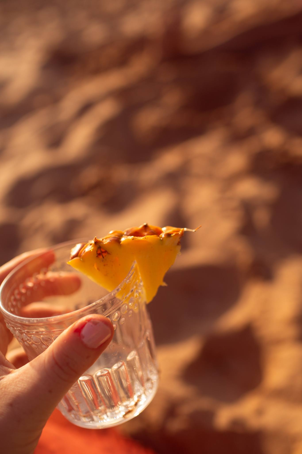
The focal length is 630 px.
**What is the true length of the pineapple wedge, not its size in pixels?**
82 mm.

